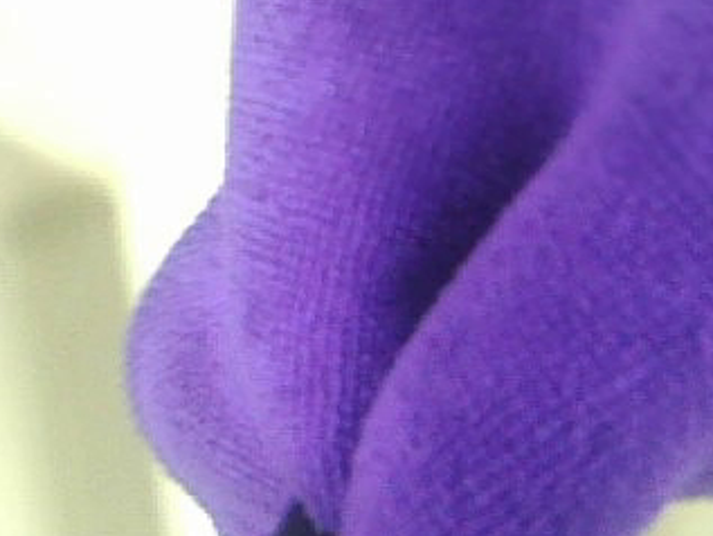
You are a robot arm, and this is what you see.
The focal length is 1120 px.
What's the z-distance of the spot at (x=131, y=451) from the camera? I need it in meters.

about 0.388 meters

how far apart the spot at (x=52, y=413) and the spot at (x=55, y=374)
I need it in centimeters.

about 1.3 centimeters

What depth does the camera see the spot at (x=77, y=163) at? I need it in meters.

about 0.401 meters

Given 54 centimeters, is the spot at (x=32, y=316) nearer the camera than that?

yep

